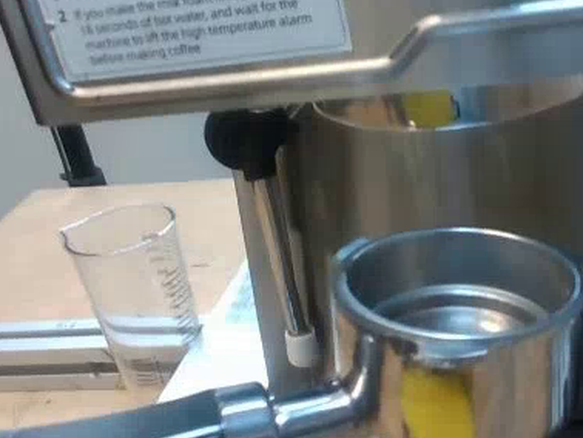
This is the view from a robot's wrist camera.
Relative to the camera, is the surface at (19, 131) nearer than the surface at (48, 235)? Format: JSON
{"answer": false}
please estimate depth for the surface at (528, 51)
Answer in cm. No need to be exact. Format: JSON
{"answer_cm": 20}
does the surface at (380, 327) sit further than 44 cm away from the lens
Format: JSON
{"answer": false}
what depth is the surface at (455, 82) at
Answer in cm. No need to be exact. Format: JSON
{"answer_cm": 21}
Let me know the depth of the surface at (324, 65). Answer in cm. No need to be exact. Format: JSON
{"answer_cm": 22}
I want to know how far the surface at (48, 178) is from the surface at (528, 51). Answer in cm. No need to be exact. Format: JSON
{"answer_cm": 120}
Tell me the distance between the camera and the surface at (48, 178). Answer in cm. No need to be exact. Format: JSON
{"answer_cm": 134}
